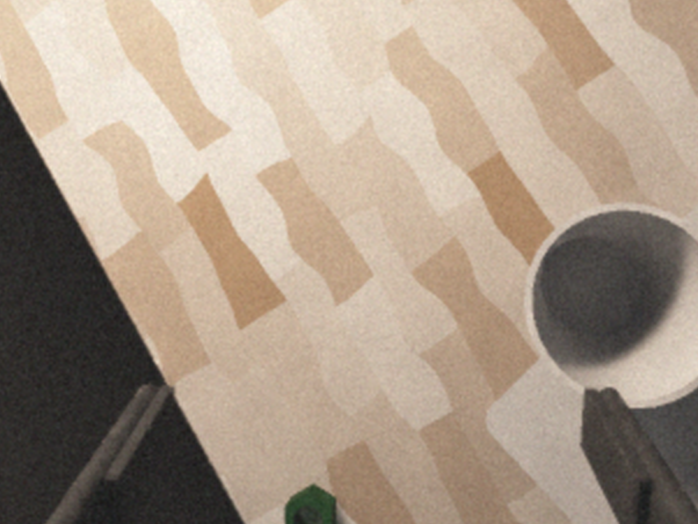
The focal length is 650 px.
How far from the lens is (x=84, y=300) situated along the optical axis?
82.5 centimetres

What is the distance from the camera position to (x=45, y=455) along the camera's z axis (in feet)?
2.13

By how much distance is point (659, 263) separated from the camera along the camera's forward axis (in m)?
0.31

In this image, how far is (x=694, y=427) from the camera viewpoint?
34.7 cm
